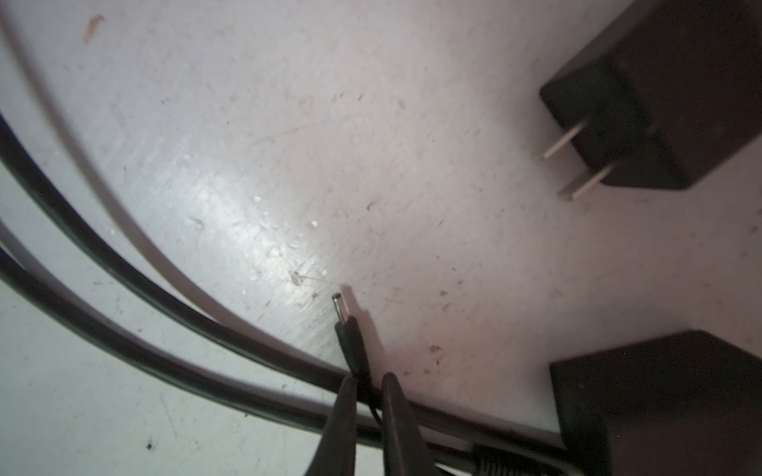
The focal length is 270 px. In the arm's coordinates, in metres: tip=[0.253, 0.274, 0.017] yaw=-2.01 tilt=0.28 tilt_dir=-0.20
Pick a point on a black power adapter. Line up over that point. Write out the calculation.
Black power adapter: at (643, 102)
Where the gripper would land: (363, 379)
Gap right in the picture ~ 0.059 m
Gap up in the picture ~ 0.083 m
Picture right, in the arm's axes = (cos(yaw), sin(yaw)) = (cos(-2.01), sin(-2.01)) = (-0.425, -0.905)
Picture up, in the arm's axes = (-sin(yaw), cos(yaw)) = (0.905, -0.425)
Move = gap right * picture right + gap up * picture up = 0.059 * (-0.425, -0.905) + 0.083 * (0.905, -0.425) = (0.050, -0.089) m
Goal = tip + move = (0.253, 0.274) + (0.050, -0.089) = (0.303, 0.185) m
Length of the move = sqrt(0.050**2 + (-0.089)**2) = 0.102 m
Lined up before the move (within 0.02 m)? 0.102 >= 0.02, so no
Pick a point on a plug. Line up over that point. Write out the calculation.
Plug: at (350, 329)
Where the gripper would land: (363, 379)
Gap right in the picture ~ -0.005 m
Gap up in the picture ~ 0.020 m
Picture right, in the arm's axes = (cos(yaw), sin(yaw)) = (cos(-2.01), sin(-2.01)) = (-0.425, -0.905)
Picture up, in the arm's axes = (-sin(yaw), cos(yaw)) = (0.905, -0.425)
Move = gap right * picture right + gap up * picture up = -0.005 * (-0.425, -0.905) + 0.020 * (0.905, -0.425) = (0.020, -0.004) m
Goal = tip + move = (0.253, 0.274) + (0.020, -0.004) = (0.273, 0.270) m
Length of the move = sqrt(0.020**2 + (-0.004)**2) = 0.02040 m
Lined up before the move (within 0.02 m)? 0.02040 >= 0.02, so no
